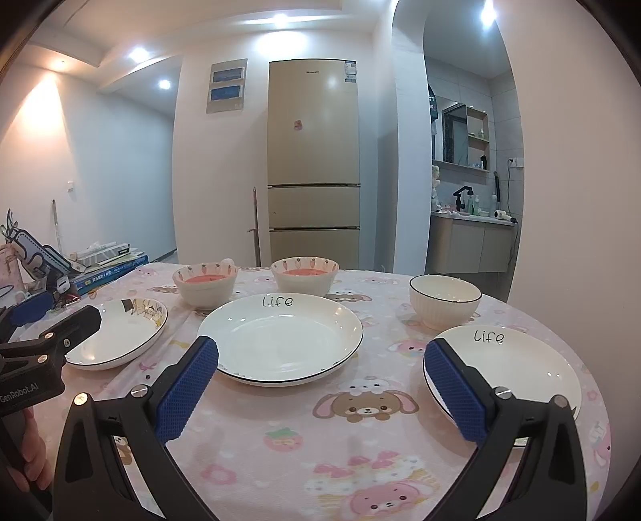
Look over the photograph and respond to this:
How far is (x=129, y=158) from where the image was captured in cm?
219.4

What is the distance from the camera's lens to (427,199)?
1402 millimetres

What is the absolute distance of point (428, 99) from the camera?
1199mm

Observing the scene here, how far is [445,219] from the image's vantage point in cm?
144.2

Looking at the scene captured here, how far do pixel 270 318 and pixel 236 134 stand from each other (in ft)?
5.79

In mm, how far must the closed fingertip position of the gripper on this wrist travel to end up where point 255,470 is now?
125

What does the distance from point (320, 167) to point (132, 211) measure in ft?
8.81

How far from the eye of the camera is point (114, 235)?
84.06 inches

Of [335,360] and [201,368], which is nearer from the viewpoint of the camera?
[201,368]

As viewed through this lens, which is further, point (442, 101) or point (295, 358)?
point (442, 101)

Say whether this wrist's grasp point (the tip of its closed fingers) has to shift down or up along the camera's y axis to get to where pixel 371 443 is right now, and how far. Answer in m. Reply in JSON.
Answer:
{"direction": "down", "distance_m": 0.107}

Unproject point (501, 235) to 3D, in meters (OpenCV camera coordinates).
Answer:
(1.385, -0.249, 1.485)

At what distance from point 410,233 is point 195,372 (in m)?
1.54

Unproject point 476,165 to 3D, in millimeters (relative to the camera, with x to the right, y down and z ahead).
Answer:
(1397, -906, 1714)

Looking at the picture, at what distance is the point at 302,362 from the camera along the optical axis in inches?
10.30

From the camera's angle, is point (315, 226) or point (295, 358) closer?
point (295, 358)

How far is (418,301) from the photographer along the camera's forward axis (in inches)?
12.66

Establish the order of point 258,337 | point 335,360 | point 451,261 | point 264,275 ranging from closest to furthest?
point 335,360 → point 258,337 → point 264,275 → point 451,261

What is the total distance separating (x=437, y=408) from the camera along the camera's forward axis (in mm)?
189

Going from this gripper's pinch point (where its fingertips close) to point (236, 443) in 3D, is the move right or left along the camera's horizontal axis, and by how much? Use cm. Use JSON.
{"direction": "left", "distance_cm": 6.8}

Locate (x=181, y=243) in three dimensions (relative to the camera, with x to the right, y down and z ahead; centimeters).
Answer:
(-116.4, -20.6, 184.7)

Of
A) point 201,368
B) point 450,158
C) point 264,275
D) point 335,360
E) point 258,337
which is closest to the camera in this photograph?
point 201,368

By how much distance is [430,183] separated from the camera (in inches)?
53.98

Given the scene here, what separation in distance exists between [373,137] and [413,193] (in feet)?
2.08

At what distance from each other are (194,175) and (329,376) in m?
1.96

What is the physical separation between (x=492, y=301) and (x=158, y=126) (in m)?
4.19

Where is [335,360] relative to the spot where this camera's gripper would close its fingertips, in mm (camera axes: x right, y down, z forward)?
(17, 64, 127)
